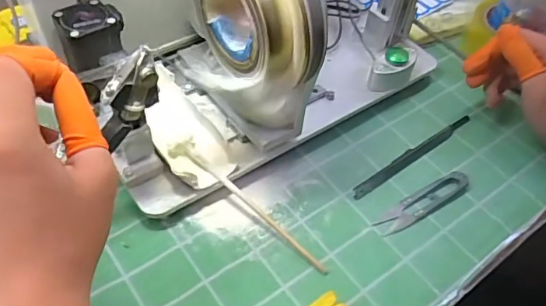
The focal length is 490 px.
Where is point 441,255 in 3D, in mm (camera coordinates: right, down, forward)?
(139, 85, 407)

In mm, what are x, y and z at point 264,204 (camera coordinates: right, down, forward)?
(-7, 44, 423)

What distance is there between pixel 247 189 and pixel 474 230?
0.199m

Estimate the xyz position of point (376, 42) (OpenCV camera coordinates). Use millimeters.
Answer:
(110, -119, 528)

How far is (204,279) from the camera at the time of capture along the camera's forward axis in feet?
1.235

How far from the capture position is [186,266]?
15.13 inches

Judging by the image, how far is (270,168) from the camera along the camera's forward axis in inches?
17.54

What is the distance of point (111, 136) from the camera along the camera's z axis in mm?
348

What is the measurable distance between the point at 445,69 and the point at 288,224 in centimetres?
26.9

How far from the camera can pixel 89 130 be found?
27.8 cm

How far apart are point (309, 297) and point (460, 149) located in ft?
0.711

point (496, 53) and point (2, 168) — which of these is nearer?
point (2, 168)

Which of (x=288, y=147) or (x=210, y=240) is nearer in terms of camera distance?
(x=210, y=240)

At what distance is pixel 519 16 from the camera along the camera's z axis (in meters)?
0.497

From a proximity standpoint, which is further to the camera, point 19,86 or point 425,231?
point 425,231

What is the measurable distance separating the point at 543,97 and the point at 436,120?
0.101 m

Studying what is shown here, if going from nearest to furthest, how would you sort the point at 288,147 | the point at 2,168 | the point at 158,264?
the point at 2,168 → the point at 158,264 → the point at 288,147

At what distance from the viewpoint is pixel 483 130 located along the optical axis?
0.493 m

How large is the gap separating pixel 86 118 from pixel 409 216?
0.907 ft

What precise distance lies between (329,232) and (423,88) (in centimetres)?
20.9

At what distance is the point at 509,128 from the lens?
1.632 feet

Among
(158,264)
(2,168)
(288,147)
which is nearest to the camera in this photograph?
(2,168)

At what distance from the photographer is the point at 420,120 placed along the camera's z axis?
498mm
